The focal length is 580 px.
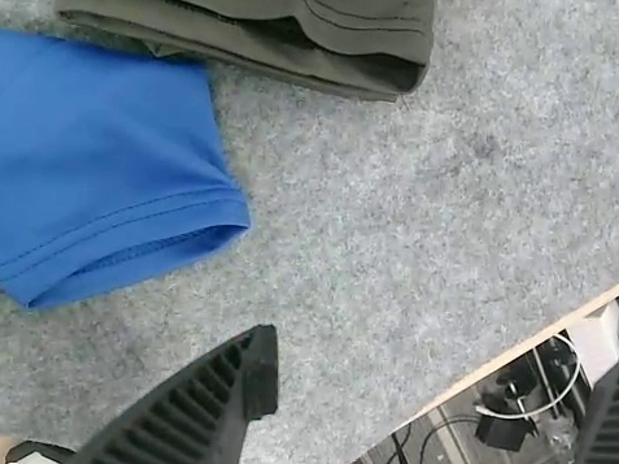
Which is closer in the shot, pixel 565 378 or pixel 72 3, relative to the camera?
pixel 72 3

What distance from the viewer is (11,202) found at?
231 millimetres

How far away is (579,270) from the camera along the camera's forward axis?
1.004 feet

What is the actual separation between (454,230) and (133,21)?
17.2 cm

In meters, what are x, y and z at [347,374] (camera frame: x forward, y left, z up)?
(0.279, -0.018, -0.069)

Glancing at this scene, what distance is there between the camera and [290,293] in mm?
272

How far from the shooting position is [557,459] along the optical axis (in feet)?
3.941

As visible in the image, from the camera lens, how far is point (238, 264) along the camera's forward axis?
0.265m

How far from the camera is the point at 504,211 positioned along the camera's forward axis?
295 millimetres

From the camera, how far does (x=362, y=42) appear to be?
0.790 feet

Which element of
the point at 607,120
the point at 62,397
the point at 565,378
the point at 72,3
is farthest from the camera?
the point at 565,378

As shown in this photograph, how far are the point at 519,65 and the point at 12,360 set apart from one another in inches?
10.61

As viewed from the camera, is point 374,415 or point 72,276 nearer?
point 72,276

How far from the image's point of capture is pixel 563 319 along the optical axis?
30.8cm

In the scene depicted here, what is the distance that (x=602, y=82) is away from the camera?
0.299 metres

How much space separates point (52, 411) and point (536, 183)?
0.252 m

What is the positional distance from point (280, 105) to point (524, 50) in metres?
0.125

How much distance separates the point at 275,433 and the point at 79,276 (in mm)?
113

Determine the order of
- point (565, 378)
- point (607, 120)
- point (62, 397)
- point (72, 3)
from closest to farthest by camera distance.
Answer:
point (72, 3) < point (62, 397) < point (607, 120) < point (565, 378)

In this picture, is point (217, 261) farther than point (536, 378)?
No

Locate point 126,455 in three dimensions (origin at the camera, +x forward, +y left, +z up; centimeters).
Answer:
(8.9, 2.8, -3.4)

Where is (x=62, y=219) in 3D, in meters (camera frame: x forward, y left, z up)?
(0.234, 0.097, 0.005)

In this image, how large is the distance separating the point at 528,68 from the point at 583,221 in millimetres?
84
